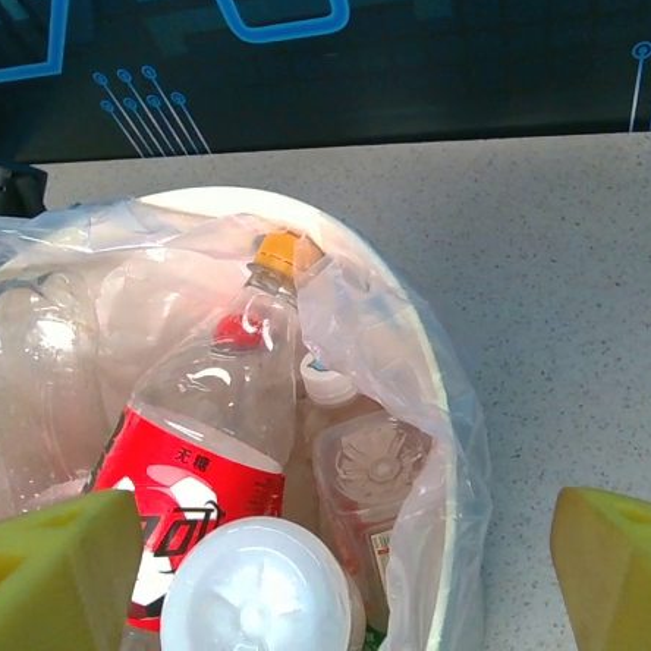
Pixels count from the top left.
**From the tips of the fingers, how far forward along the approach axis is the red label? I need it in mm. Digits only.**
86

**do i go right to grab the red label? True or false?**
False.

